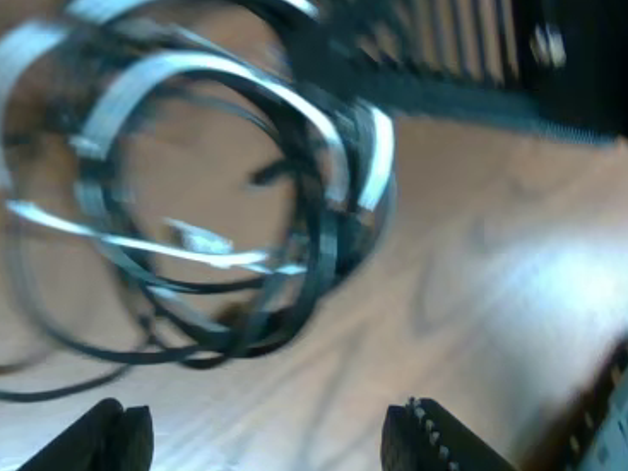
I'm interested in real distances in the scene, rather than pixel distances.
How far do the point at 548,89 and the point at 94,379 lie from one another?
258mm

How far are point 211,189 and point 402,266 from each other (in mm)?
162

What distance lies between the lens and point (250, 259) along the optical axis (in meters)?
0.35

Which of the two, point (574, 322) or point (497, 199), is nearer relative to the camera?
point (497, 199)

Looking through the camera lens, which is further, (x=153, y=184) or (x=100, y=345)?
(x=153, y=184)

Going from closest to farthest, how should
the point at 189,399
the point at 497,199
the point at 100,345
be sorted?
the point at 100,345 → the point at 189,399 → the point at 497,199

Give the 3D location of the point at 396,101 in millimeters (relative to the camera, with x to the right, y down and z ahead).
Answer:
(20, -33, 140)

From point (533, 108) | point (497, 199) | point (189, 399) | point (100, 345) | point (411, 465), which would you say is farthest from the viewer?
point (497, 199)

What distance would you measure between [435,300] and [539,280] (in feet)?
0.43

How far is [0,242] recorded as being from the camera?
272 millimetres

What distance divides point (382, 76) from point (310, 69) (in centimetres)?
1.9

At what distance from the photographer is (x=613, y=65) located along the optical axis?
118 millimetres

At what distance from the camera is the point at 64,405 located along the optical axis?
0.914 ft

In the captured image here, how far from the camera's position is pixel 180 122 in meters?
0.34

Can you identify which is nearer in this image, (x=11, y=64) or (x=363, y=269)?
(x=11, y=64)

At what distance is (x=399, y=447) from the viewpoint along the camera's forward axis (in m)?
0.10

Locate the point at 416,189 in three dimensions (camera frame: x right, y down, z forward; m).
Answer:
(0.079, -0.036, 0.444)

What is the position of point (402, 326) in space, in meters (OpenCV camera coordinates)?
(0.064, 0.067, 0.416)

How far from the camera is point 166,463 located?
304 millimetres

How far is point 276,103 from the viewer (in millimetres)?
155

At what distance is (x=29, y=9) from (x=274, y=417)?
0.28 m

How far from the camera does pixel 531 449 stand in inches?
18.73

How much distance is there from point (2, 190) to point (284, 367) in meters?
0.20
